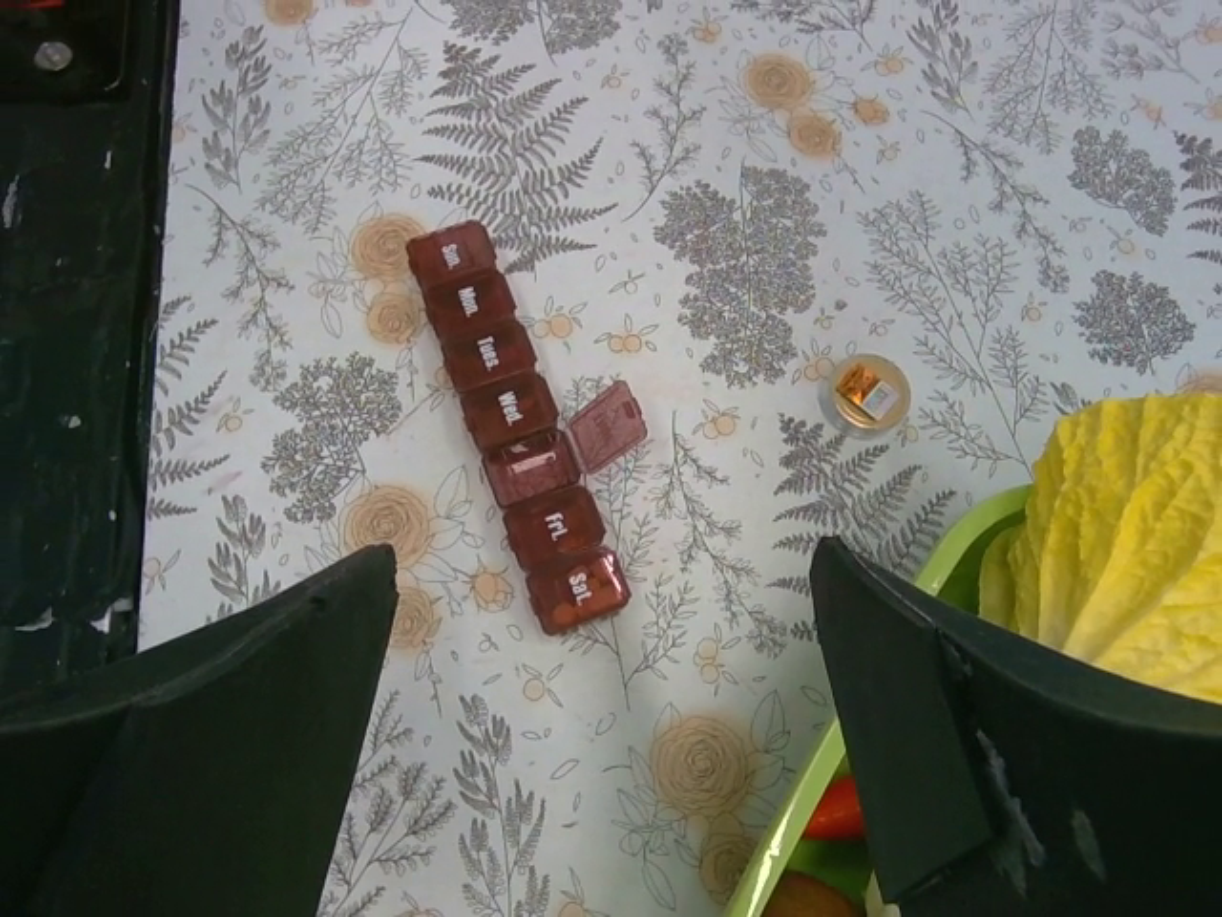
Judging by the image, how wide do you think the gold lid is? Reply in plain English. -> To fit around the gold lid, the fingers should spread 3.7 cm.
